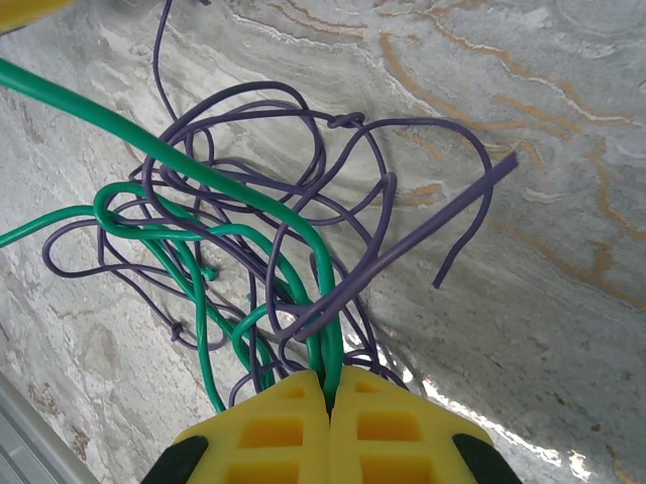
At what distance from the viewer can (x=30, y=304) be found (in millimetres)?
243

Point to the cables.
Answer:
(252, 232)

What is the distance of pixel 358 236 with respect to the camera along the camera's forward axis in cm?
12.6

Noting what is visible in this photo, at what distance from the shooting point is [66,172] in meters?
0.21

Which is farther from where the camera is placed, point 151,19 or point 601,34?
point 151,19

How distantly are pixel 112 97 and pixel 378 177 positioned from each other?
0.479 ft

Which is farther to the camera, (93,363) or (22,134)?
(22,134)

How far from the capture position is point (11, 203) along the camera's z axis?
0.819ft

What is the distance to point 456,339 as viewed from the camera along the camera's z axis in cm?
11.2

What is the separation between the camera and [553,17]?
96 mm

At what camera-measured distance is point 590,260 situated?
0.312 ft

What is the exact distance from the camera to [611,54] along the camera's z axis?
9.1cm

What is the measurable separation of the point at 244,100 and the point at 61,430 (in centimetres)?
22.4

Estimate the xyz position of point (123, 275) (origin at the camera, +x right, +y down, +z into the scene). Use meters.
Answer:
(-0.098, 0.016, 0.191)

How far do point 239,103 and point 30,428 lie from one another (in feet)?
0.84

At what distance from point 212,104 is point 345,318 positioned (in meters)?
0.10

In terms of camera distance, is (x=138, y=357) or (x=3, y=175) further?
(x=3, y=175)

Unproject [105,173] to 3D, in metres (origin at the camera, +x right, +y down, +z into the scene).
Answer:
(-0.109, -0.034, 0.196)
